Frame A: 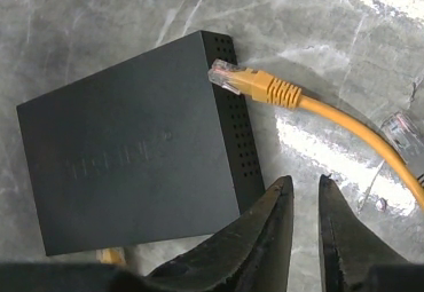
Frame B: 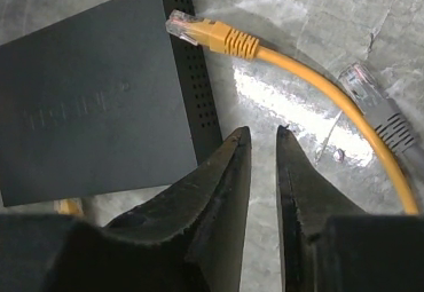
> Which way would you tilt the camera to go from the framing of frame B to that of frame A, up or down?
Up
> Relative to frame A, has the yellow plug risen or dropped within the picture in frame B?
Risen
